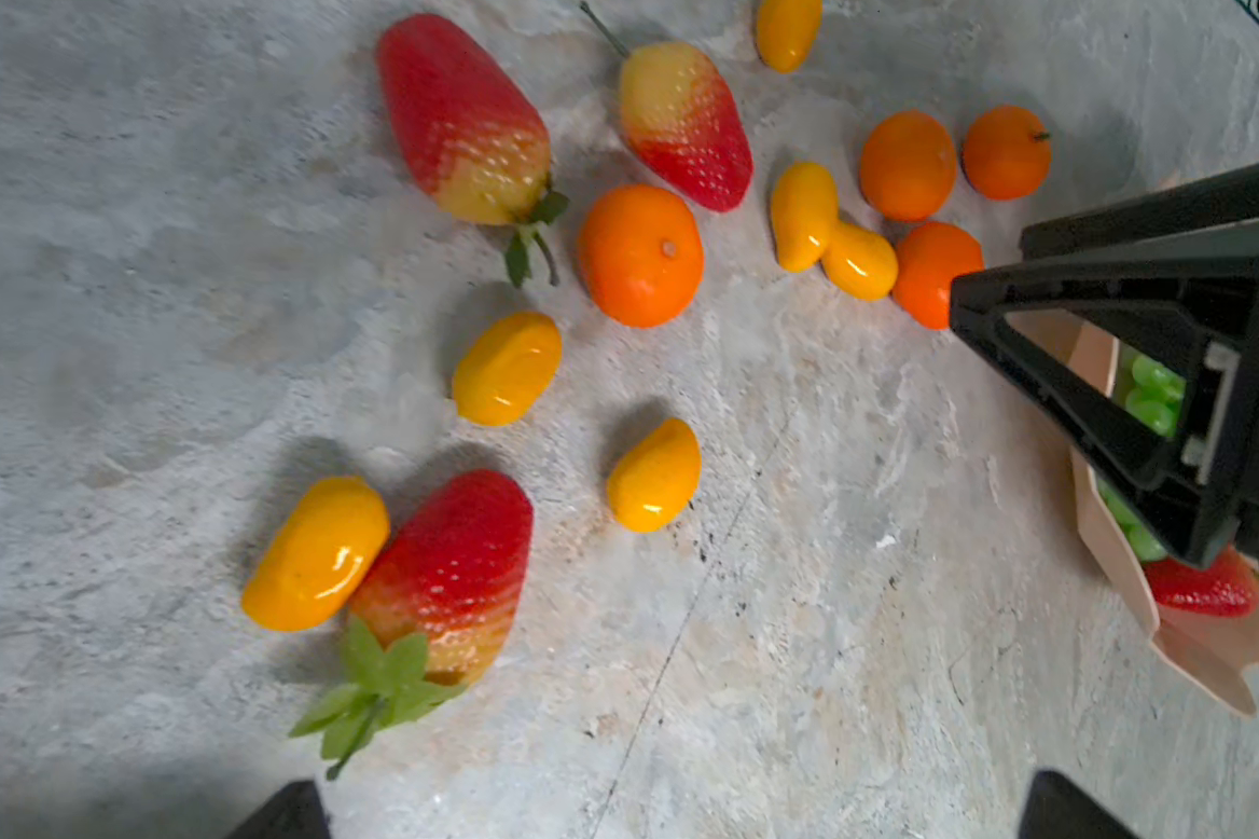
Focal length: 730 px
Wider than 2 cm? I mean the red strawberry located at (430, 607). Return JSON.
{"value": true}

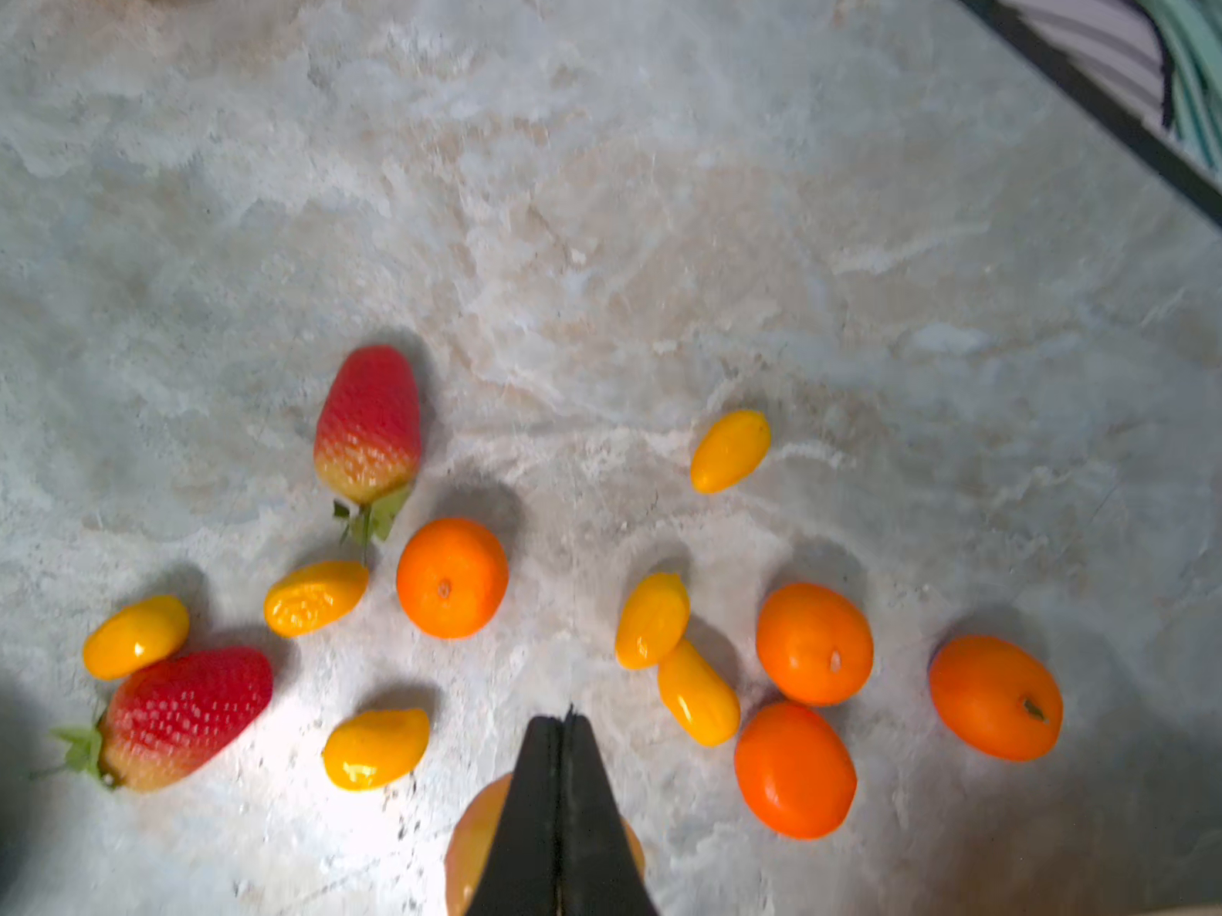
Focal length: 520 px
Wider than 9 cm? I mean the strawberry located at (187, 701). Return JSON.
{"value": false}

